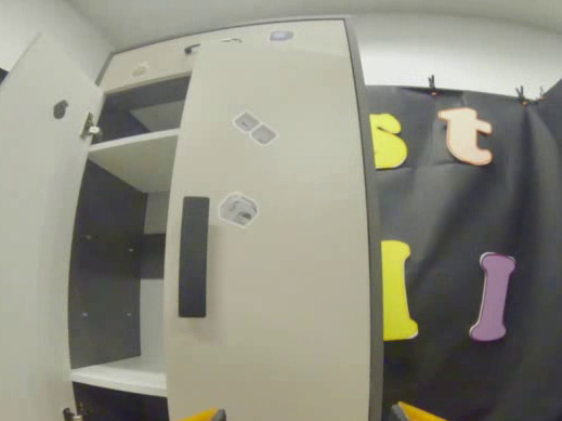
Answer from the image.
**What's the camera depth reading for the cabinet at (134, 170) (inches)? Leave out the unit.**
25.9

**Give me the range from the camera to point (467, 148). (in inches) Leave out the unit.**
38.8

**I need the depth offset of point (132, 181) relative to point (201, 213), please. (in inches) Leave out the unit.**
12.0

**Going by depth from the camera, is point (310, 408) the nearer one relative to point (153, 116)?**
Yes.

**need distance the cabinet at (134, 170) to point (467, 148)
(in inches) Leave out the unit.**
37.2

**Please determine how far apart point (132, 181) and point (275, 350) are. (in inches) Leave out the unit.**
21.0

**Tell me the distance between the camera and point (298, 331). (in inches) Leave out the unit.**
15.5

